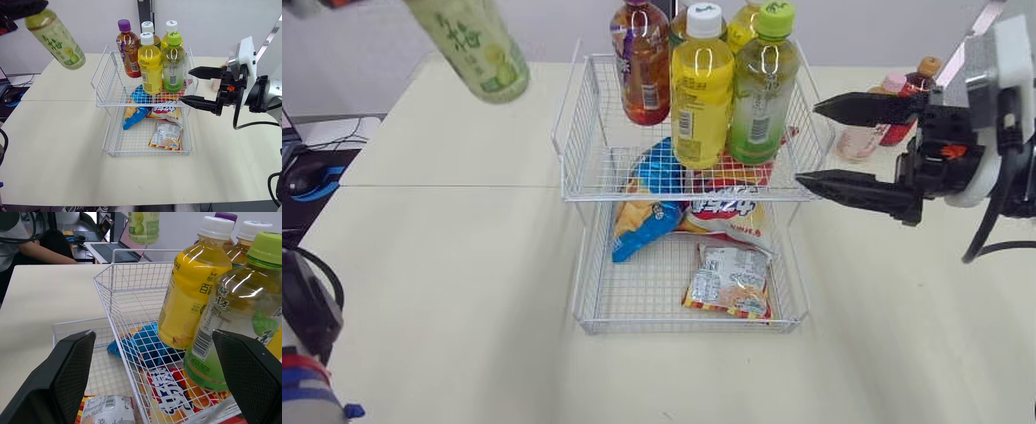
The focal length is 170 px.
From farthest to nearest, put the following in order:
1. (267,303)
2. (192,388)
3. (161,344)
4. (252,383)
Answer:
1. (161,344)
2. (192,388)
3. (267,303)
4. (252,383)

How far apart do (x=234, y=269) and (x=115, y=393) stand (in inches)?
10.68

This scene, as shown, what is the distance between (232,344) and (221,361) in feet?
0.049

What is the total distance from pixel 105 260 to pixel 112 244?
0.960 ft

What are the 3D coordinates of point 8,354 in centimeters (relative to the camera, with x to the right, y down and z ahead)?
(-26.7, 7.2, 34.2)

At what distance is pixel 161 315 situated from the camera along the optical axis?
0.754 ft

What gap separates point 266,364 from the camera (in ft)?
0.207

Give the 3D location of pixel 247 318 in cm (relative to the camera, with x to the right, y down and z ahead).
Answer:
(7.8, 0.0, 12.7)

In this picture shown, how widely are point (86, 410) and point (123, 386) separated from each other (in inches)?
3.03

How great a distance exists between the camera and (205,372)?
0.170 metres

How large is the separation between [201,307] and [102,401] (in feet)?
0.670

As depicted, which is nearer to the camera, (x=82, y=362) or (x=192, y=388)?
(x=82, y=362)

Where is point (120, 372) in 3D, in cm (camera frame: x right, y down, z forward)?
(-4.3, 10.9, 34.2)

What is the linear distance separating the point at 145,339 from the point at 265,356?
9.12 inches

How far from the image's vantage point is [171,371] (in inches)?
10.29

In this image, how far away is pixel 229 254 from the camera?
0.205m

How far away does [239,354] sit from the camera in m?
0.076

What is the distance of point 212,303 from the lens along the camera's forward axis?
0.478 ft

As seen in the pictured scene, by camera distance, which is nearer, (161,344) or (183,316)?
(183,316)

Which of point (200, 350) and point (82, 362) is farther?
point (200, 350)

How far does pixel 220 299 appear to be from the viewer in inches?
5.34

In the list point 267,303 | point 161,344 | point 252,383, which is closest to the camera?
point 252,383

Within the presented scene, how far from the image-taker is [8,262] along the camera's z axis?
90.9cm
